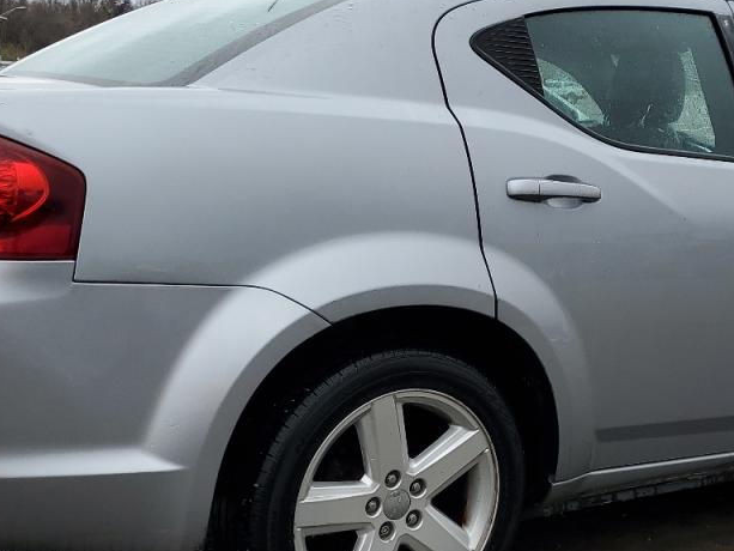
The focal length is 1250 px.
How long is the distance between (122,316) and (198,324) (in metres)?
0.15

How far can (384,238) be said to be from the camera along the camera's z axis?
8.72ft

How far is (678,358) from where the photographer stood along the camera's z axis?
10.3 ft

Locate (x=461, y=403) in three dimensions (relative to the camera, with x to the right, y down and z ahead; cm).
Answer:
(21, 29, 281)

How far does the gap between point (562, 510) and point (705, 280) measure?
0.70 meters

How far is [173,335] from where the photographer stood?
243 cm

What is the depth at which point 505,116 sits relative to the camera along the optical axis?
292 cm

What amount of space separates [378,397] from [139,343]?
55cm

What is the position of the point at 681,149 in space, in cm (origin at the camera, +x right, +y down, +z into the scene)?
(81, -33, 321)

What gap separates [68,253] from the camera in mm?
2346

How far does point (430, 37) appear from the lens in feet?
9.61

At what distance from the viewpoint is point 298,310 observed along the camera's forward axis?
8.25ft

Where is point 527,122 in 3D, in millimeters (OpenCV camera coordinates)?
(378, -356, 2947)

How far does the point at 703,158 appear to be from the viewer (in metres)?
3.24

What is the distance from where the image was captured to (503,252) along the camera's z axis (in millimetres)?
2814

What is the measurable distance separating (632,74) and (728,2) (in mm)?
525

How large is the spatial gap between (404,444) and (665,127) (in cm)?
113

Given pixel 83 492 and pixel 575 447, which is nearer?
pixel 83 492

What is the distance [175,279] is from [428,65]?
85cm

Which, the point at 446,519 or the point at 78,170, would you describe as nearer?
the point at 78,170

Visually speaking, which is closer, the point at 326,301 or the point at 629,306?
the point at 326,301
